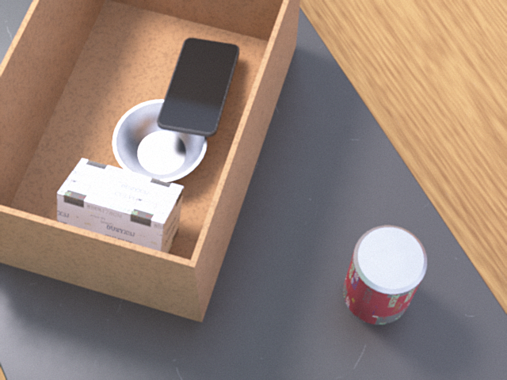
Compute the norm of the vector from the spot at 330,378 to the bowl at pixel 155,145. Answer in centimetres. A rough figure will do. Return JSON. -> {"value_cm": 34}
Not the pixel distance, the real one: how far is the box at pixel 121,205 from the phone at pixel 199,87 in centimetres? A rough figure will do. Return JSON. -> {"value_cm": 20}
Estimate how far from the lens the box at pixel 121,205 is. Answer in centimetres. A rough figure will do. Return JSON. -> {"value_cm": 95}
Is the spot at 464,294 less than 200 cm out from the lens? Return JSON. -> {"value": true}
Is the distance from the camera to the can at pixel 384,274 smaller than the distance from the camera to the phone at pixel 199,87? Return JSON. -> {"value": true}
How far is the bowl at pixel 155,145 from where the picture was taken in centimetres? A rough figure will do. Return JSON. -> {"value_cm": 107}
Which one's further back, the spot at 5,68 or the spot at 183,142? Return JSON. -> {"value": "spot at 183,142"}
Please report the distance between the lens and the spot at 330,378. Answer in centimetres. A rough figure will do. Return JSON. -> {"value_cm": 96}
